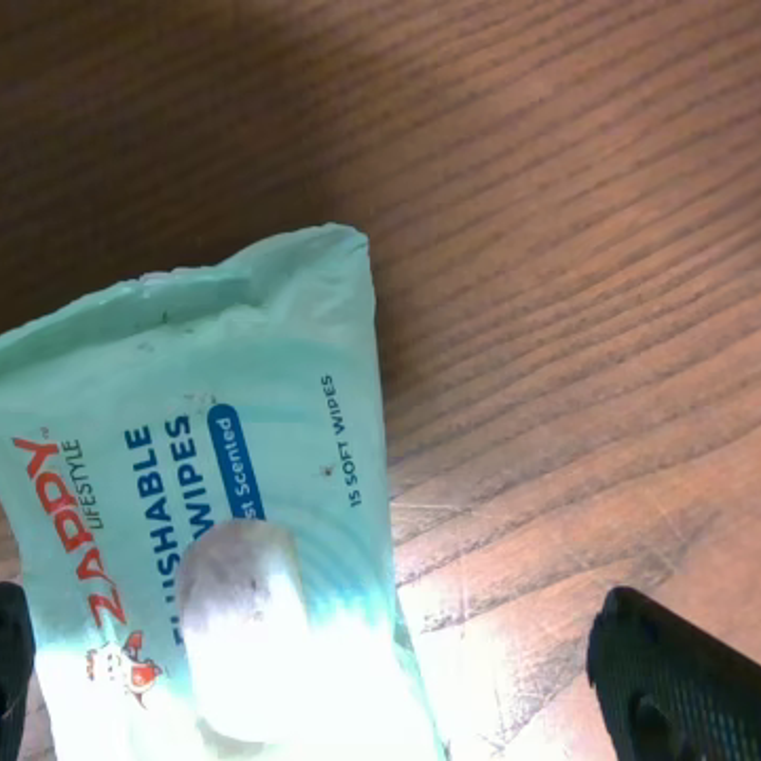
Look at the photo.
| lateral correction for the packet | left |
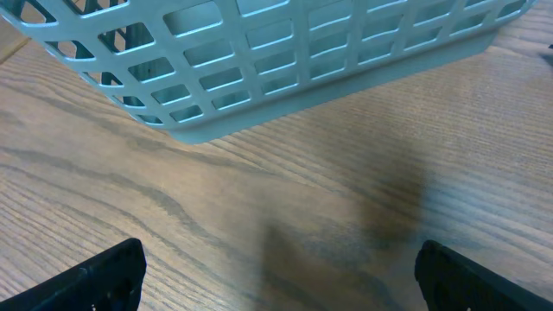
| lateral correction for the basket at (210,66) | left |
